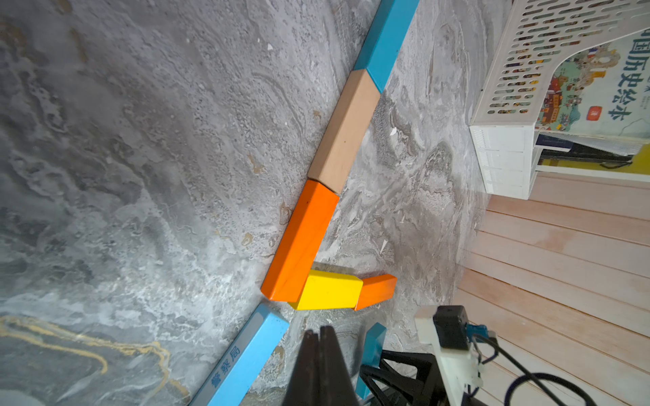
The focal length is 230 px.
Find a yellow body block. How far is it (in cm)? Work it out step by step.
Position in the image: (332, 291)
Endpoints: (323, 309), (329, 272)
Apparent size = sqrt((329 - 323)^2 + (309 - 272)^2) = 37 px
Physical size: about 3.3 cm
Distance from the camera = focal length * physical size / apparent size = 230 * 3.3 / 37 = 20.5 cm
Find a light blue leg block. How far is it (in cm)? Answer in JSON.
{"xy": [229, 382], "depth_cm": 15.8}
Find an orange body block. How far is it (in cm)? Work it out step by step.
Position in the image: (315, 209)
Endpoints: (282, 236), (317, 250)
Apparent size = sqrt((317 - 282)^2 + (250 - 236)^2) = 38 px
Physical size: about 3.1 cm
Distance from the camera = focal length * physical size / apparent size = 230 * 3.1 / 38 = 18.8 cm
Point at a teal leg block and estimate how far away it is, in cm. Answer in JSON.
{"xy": [371, 62], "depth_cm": 17.9}
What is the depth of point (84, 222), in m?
0.100
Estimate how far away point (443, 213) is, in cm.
42.4
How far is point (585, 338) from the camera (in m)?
0.530
